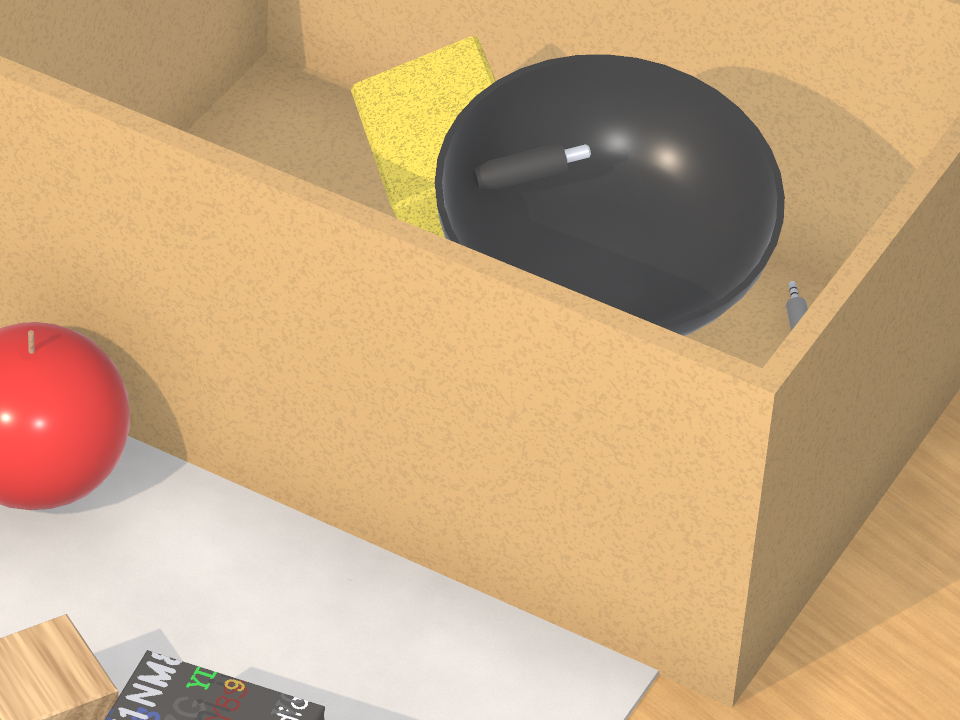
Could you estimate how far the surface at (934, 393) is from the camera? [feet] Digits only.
5

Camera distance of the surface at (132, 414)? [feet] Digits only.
5

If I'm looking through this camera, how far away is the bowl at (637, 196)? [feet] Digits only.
5

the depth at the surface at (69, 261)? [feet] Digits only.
5

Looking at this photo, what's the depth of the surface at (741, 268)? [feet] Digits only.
5

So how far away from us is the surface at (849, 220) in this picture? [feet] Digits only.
6

